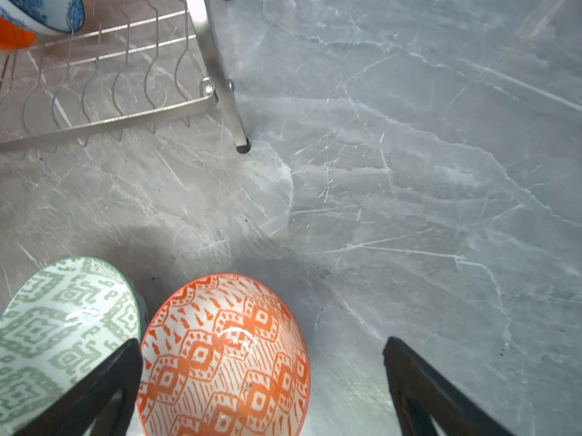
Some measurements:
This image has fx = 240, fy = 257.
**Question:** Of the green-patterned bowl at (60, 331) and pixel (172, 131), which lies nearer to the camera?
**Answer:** green-patterned bowl at (60, 331)

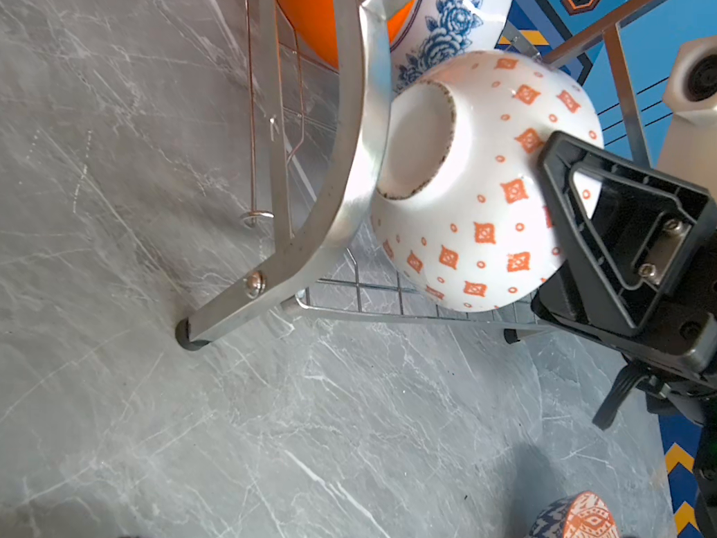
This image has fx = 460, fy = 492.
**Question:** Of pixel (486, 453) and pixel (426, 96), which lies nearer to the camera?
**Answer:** pixel (426, 96)

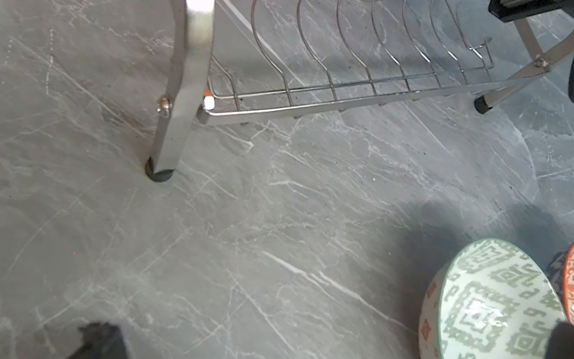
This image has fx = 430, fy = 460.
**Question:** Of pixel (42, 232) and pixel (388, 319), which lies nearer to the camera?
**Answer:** pixel (42, 232)

